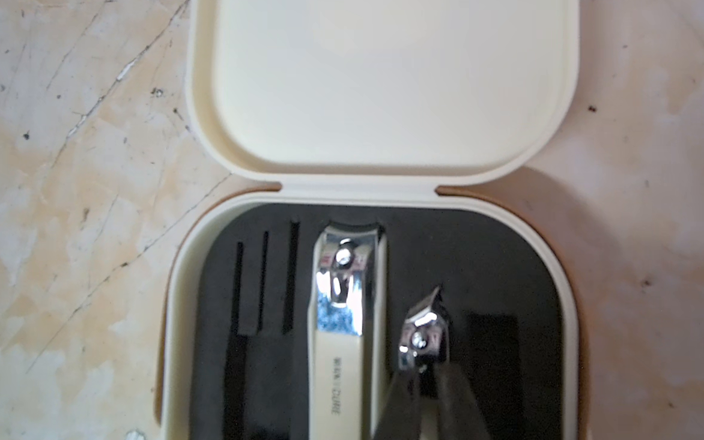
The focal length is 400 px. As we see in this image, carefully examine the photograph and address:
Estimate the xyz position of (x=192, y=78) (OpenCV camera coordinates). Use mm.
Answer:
(-47, -41, 130)

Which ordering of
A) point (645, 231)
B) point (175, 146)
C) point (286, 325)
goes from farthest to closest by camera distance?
point (175, 146)
point (286, 325)
point (645, 231)

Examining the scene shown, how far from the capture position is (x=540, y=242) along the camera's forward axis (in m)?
0.088

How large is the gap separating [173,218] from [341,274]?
7.2 centimetres

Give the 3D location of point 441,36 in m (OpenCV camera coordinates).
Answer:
(0.027, -0.051, 0.112)

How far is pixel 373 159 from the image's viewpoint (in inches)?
4.58

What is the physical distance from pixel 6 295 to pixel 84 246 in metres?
0.039

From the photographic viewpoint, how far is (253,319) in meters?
0.123

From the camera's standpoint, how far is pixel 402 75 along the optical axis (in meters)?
0.116

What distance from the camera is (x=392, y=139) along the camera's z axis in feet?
0.381

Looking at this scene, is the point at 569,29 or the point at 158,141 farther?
the point at 158,141

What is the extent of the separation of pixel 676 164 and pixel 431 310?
2.89 inches

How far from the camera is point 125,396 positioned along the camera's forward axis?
156 millimetres

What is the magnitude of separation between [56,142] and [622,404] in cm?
20.4

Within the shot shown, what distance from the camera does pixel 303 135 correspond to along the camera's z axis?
12.3 centimetres

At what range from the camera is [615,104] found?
0.319ft

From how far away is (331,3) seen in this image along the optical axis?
124 millimetres

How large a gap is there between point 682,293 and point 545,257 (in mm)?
40

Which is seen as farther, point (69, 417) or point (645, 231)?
point (69, 417)

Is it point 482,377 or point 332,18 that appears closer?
point 482,377

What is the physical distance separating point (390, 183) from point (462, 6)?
5.5 cm

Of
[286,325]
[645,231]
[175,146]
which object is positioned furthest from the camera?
[175,146]

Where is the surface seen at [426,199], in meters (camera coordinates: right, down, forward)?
(0.019, -0.005, 0.100)
